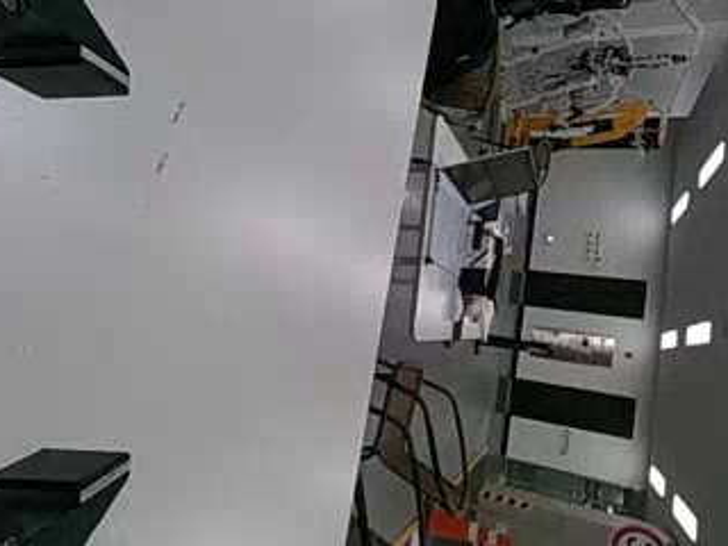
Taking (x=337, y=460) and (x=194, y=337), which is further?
(x=337, y=460)

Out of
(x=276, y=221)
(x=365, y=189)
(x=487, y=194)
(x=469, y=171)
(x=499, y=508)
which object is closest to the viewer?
(x=276, y=221)

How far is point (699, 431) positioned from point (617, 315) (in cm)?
269.9

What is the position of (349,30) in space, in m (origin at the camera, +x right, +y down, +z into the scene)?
(-0.017, -0.274, 0.555)

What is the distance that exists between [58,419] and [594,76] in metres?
4.414

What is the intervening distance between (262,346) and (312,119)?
23.1 cm

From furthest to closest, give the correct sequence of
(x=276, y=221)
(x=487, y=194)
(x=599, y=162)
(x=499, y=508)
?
1. (x=599, y=162)
2. (x=499, y=508)
3. (x=487, y=194)
4. (x=276, y=221)

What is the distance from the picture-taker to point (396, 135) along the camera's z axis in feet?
2.321

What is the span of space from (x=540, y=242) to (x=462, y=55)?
25.087ft

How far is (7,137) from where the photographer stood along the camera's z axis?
23.8 centimetres

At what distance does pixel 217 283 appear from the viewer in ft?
1.266

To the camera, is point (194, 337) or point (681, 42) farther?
point (681, 42)

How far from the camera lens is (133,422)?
12.67 inches

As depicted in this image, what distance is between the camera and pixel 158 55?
1.036 feet

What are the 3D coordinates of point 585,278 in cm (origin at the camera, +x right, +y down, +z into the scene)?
(375.4, 9.8, 832.3)

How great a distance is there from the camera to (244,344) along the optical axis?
1.396 ft

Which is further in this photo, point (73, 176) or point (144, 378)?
point (144, 378)

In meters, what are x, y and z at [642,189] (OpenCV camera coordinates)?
(4.551, -1.357, 7.994)

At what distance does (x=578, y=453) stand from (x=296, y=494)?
9.254 m

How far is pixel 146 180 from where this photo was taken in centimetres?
31.6

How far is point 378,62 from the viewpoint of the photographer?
2.078ft

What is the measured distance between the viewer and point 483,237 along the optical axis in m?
1.570

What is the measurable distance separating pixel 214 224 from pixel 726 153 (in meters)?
7.181
